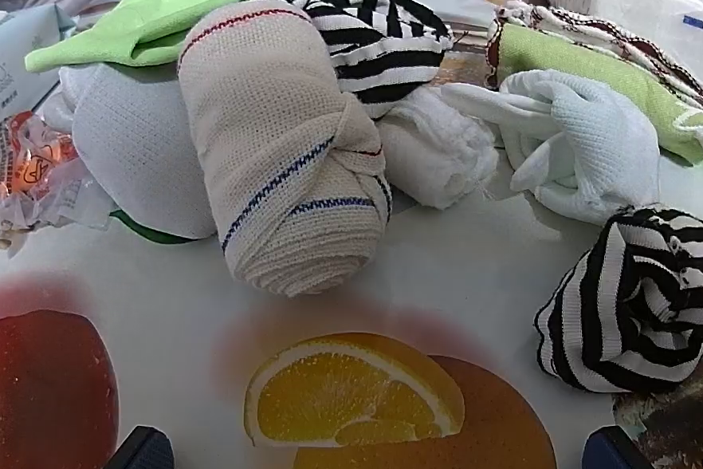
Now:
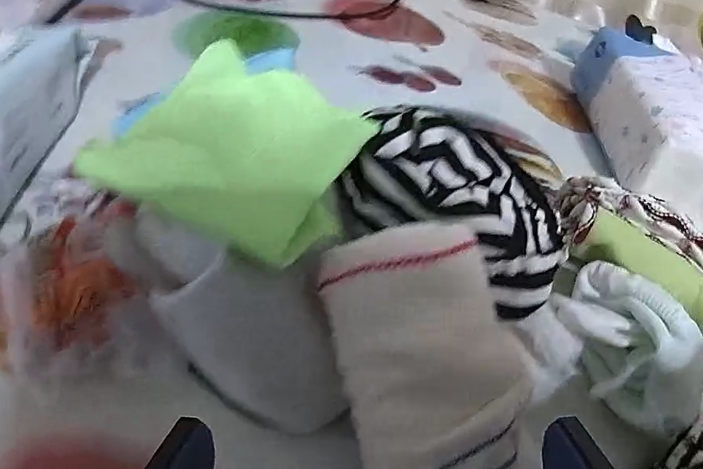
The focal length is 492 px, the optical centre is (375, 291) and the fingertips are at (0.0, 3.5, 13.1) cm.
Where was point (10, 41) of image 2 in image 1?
[0, 17]
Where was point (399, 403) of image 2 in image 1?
[219, 140]
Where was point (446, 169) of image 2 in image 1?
[319, 0]
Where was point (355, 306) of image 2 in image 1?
[188, 74]
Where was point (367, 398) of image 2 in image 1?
[201, 148]
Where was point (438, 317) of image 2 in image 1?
[248, 57]
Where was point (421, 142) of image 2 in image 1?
out of view
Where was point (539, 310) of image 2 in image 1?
[416, 92]
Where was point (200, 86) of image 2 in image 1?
[129, 1]
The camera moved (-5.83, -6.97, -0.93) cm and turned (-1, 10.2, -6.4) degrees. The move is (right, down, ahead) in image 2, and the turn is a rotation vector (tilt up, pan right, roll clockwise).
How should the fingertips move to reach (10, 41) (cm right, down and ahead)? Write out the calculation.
In image 1: (0, 17)
Lens distortion: too large to triangulate
Depth by eye ≈ 14.5 cm
Right of the camera ≈ -15.5 cm
Down from the camera ≈ -10.6 cm
Offset = (right, down, depth) - fingertips = (-15.5, -10.6, 14.5) - (0.0, 3.5, 13.1) = (-15.5, -14.1, 1.4) cm
If I closed now, would that point be between the fingertips? no
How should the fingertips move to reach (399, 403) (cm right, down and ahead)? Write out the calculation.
In image 1: (219, 140)
Lens distortion: large, but it has little effect on this depth
Without the rotation = (219, 140) rotated by (1, -10.2, 6.4) degrees = (135, 96)
Disparity in y = 96 - 403 = -307 px
Pixels from centre = 96 - 291 = -195 px
Depth = (focal length × move down - pixels from centre × move ahead) / disparity = (492 × (-6.97) - (-195) × (-0.93)) / (-307) = (-3429.24 - 181.35) / (-307) = -3610.59 / (-307) = 11.8 cm
Right of the camera = (x - centre x) × depth / focal length = (399 - 375) × 11.8 / 492 = 0.6 cm
Down from the camera = (y - centre y) × depth / focal length = (403 - 291) × 11.8 / 492 = 2.7 cm
Offset = (right, down, depth) - fingertips = (0.6, 2.7, 11.8) - (0.0, 3.5, 13.1) = (0.6, -0.8, -1.3) cm
If I closed now, would that point be between the fingertips? maybe
